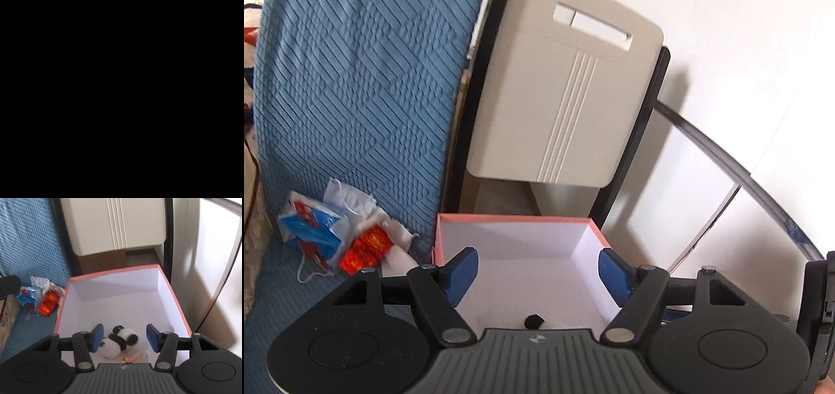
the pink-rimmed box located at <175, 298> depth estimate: 32 cm.
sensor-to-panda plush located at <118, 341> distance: 32 cm.
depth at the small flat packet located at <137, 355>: 31 cm.
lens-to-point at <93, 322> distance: 43 cm.
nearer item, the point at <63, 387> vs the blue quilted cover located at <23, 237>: The point at <63, 387>.
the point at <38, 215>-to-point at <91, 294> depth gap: 18 cm.
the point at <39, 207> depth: 27 cm.
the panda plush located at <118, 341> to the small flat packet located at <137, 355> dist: 6 cm.
